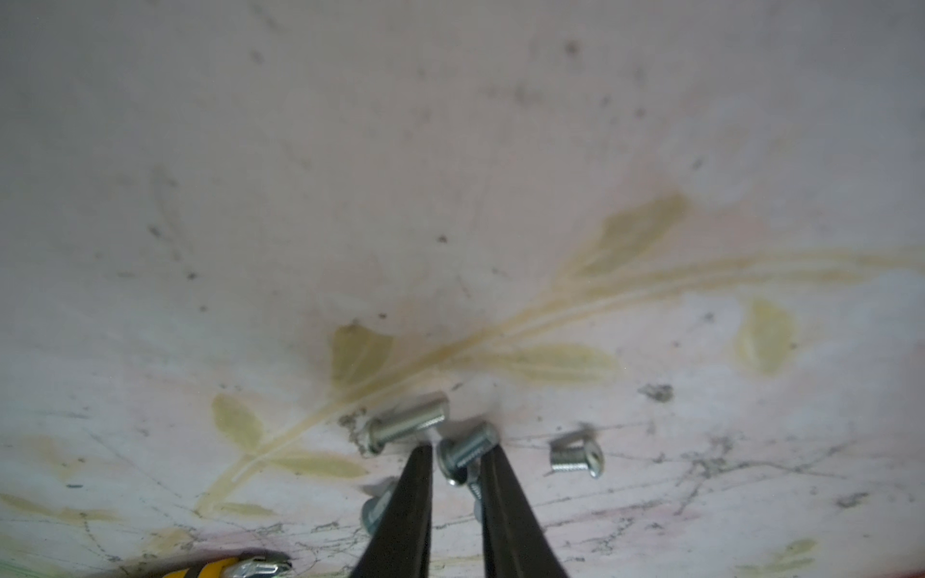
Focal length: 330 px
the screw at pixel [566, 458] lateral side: right
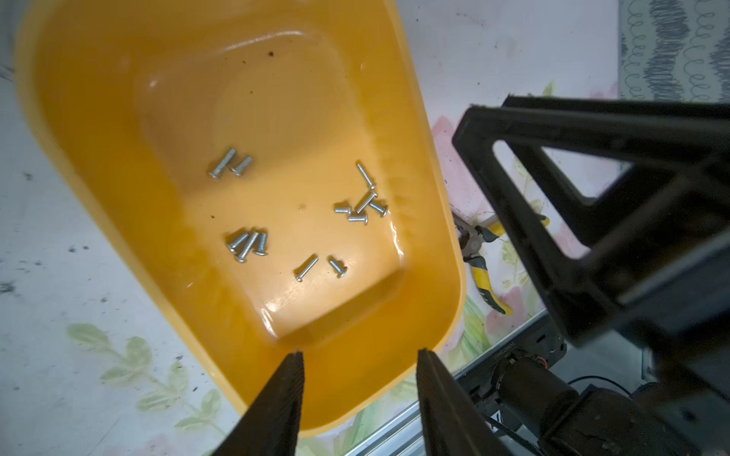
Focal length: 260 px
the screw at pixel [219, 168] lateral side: left
